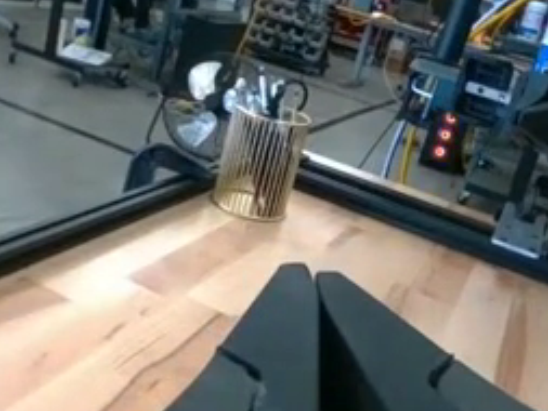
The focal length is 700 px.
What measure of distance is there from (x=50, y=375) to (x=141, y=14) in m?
3.92

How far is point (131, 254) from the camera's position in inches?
18.64

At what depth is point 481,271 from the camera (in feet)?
1.89

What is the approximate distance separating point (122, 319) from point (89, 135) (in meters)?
2.59

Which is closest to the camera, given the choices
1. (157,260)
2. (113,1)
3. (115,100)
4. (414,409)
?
(414,409)

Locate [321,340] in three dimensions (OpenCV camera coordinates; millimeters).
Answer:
(6, 16, 85)

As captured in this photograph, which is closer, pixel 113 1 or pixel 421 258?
pixel 421 258

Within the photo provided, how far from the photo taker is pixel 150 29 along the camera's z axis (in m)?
4.07

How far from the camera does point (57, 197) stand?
235.1 centimetres

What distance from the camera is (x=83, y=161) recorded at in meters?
2.66

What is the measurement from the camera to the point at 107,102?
130.32 inches

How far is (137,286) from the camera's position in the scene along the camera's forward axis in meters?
0.44

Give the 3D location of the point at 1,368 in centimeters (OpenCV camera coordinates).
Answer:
(-13.5, 8.0, 34.5)

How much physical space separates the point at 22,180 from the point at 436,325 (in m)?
2.16

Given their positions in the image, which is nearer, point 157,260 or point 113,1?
point 157,260

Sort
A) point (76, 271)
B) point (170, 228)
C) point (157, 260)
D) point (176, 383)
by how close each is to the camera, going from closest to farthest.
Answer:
1. point (176, 383)
2. point (76, 271)
3. point (157, 260)
4. point (170, 228)

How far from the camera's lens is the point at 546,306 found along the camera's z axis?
545mm

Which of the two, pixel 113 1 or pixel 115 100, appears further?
pixel 113 1

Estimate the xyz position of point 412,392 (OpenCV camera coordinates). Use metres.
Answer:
(0.013, 0.018, 0.069)

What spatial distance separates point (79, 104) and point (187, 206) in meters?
2.83

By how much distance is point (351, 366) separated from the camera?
78mm

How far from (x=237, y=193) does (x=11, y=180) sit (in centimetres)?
199.0
